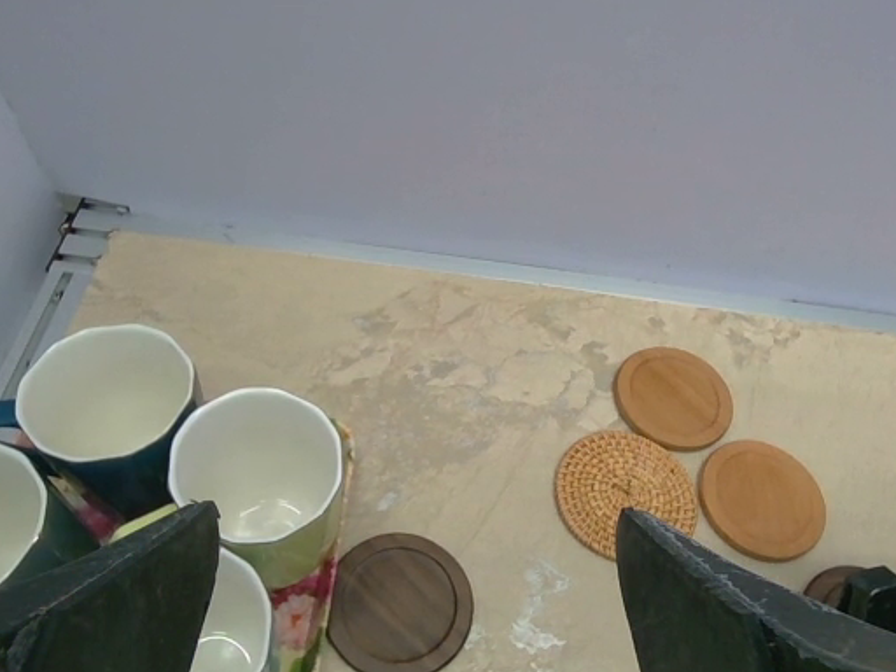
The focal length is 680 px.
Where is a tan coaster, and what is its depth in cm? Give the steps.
Position in the image: (671, 396)
Edge pixels: (621, 366), (726, 429)
Apparent size = sqrt((726 - 621)^2 + (429 - 366)^2) = 122 px
Real size: about 9.0 cm
Distance from the camera = focal length * real size / apparent size = 680 * 9.0 / 122 = 50.2 cm
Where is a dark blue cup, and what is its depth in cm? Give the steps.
Position in the image: (102, 405)
Edge pixels: (57, 474), (126, 326)
Apparent size = sqrt((126 - 57)^2 + (474 - 326)^2) = 163 px
Real size: about 8.3 cm
Distance from the camera = focal length * real size / apparent size = 680 * 8.3 / 163 = 34.6 cm
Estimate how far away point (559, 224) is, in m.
0.56
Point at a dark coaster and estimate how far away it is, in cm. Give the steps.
Position in the image: (401, 615)
Edge pixels: (333, 597), (471, 620)
Apparent size = sqrt((471 - 333)^2 + (620 - 597)^2) = 140 px
Real size: about 8.4 cm
Distance from the camera = focal length * real size / apparent size = 680 * 8.4 / 140 = 40.8 cm
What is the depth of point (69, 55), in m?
0.46
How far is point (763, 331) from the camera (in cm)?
56.4
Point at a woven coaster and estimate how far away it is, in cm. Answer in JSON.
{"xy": [611, 471], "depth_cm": 47.3}
